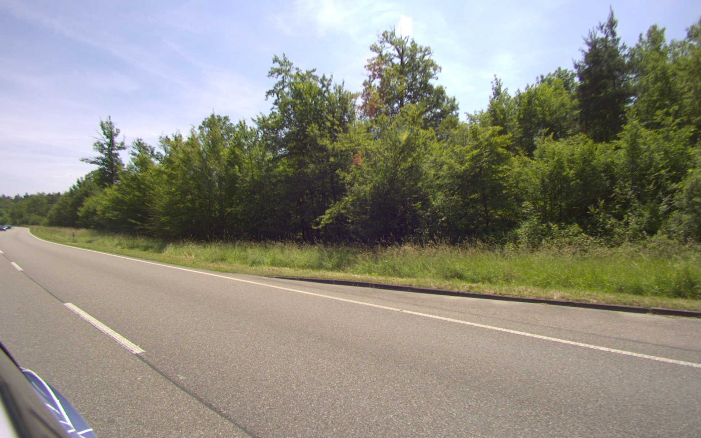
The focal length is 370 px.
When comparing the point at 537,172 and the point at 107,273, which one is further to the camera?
the point at 537,172

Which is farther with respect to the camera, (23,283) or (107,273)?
(107,273)

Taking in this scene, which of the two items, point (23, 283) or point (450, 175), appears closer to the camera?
point (23, 283)

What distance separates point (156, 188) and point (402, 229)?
23.9 m

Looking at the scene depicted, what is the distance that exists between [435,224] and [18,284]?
13.9 m

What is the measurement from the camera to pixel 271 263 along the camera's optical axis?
14988mm

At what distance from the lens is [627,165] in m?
14.4

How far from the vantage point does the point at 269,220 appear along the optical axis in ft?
84.4

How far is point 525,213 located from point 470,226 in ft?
7.68

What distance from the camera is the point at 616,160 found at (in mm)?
14574

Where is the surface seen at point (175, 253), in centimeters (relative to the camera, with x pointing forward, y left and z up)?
(1980, 958, -180)

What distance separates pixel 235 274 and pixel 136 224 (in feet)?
101

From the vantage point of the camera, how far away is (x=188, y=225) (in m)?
26.2

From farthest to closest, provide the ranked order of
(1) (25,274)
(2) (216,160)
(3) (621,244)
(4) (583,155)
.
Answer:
(2) (216,160), (4) (583,155), (3) (621,244), (1) (25,274)

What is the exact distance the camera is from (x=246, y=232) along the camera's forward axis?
26.7 m

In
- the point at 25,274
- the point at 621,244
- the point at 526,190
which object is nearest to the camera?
the point at 25,274

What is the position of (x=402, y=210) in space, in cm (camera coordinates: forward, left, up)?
(1716, -243, 38)

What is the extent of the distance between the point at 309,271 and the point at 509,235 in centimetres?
807

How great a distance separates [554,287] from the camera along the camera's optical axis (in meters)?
9.09

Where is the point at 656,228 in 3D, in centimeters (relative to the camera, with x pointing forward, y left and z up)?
(1201, -992, -29)

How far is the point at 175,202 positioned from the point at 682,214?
27.1 m

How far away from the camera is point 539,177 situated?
15999 mm

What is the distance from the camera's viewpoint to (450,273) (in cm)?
1088
